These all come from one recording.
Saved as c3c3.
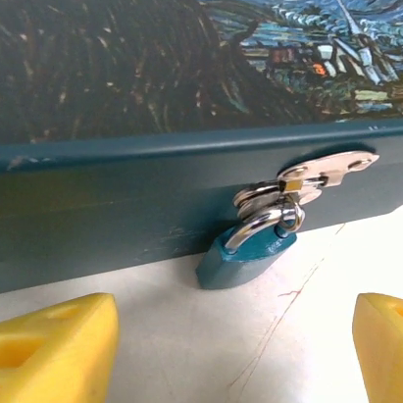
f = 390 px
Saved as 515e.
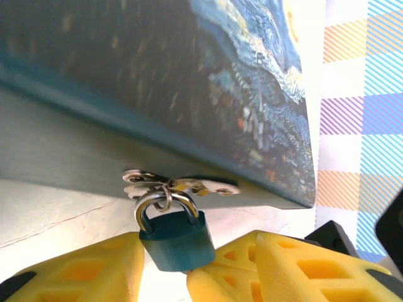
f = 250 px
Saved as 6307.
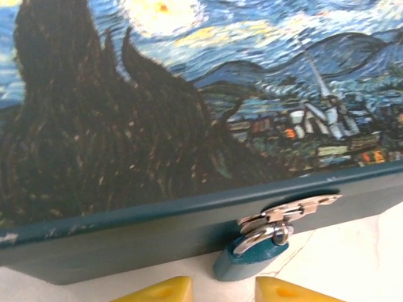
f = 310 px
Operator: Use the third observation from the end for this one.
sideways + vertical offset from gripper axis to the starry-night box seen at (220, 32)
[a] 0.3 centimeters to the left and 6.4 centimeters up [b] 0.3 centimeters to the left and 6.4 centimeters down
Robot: a
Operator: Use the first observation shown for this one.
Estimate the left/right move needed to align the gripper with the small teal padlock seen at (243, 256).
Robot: 0.2 centimeters to the right
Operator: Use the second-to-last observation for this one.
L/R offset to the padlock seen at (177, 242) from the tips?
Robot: 0.8 centimeters to the left
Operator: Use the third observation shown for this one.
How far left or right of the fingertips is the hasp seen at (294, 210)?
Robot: 1.9 centimeters to the right
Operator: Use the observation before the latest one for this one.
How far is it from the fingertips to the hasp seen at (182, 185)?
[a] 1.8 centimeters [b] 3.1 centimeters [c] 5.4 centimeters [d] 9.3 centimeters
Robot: b
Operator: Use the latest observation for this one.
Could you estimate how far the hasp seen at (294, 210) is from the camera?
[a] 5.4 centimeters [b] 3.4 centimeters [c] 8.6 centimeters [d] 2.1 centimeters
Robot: c
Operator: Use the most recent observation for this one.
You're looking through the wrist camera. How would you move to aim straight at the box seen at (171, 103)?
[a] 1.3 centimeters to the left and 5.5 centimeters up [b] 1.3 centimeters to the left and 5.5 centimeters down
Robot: a
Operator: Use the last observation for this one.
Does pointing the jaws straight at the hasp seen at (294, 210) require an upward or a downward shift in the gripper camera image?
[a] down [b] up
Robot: b
